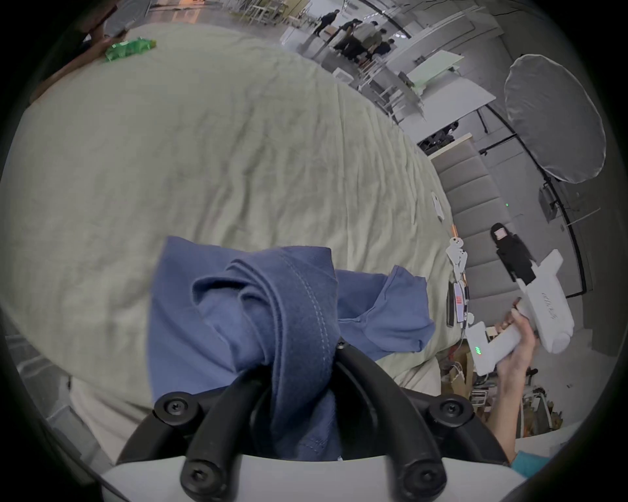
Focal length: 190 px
Is it the surface at column 288, row 390 or the surface at column 413, row 126 that's farther from the camera? Reply in plain English.
=> The surface at column 413, row 126 is further away.
Is it the surface at column 472, row 199 or the surface at column 405, row 229 that's farther from the camera? Reply in plain English.
=> The surface at column 472, row 199 is further away.
Is it the surface at column 176, row 198 or the surface at column 405, row 110 that's farther from the camera? Reply in plain English.
=> The surface at column 405, row 110 is further away.
So how far away from us is the surface at column 417, row 356 in this picture? Roughly is fine. Reply in plain English.
=> Somewhere near 0.34 meters.
So how far is the surface at column 176, row 198 from the surface at column 417, row 356? Roughly is fine. Reply in plain English.
=> Close to 0.52 meters.
distance from the surface at column 472, row 199 to the surface at column 413, row 126? Roughly is fine. Reply in plain English.
=> About 2.56 meters.
